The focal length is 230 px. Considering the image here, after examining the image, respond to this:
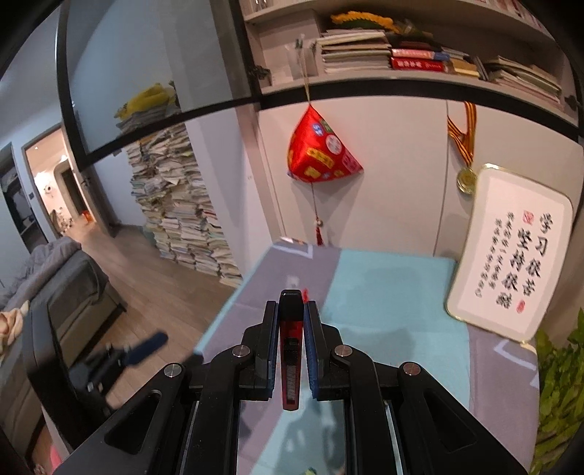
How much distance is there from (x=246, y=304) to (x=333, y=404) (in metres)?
0.241

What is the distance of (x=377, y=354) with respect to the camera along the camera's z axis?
0.924ft

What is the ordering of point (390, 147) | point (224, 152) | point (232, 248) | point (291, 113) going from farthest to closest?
point (232, 248) → point (224, 152) → point (291, 113) → point (390, 147)

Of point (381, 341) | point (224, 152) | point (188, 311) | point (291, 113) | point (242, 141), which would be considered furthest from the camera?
point (188, 311)

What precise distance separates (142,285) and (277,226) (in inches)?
49.48

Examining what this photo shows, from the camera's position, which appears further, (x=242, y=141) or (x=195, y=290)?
(x=195, y=290)

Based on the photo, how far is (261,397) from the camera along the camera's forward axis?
68 mm

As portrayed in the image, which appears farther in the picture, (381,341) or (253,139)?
(253,139)

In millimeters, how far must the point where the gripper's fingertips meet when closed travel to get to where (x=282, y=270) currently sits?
338

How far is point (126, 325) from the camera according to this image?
1.101m

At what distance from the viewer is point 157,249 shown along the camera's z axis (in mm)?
1781

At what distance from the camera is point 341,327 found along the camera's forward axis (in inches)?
13.11

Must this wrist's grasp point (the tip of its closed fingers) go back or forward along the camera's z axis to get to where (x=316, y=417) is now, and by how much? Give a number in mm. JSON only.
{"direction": "forward", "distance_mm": 98}

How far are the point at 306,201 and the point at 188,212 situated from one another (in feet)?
2.278

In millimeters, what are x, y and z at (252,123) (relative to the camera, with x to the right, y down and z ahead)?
(-114, -375, 591)

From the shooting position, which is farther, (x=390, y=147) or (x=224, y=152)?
(x=224, y=152)

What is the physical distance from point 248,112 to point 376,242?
561 millimetres

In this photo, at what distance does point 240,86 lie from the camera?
0.507m

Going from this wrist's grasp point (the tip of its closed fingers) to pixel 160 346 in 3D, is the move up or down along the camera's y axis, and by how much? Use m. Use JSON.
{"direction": "down", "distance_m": 0.064}

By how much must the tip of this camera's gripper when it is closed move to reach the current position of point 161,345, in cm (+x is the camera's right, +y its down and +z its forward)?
(-13.5, 6.3, 6.1)

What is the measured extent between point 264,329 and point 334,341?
31 millimetres

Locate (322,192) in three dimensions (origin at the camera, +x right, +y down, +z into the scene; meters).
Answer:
(0.098, -0.173, 0.658)

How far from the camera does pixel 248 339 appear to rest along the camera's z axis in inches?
3.54

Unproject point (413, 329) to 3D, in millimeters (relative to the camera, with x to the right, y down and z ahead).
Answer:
(191, 124, 295)

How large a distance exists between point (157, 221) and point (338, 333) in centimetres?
155.8

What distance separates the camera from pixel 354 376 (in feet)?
0.212

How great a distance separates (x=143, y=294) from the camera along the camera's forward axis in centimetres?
132.0
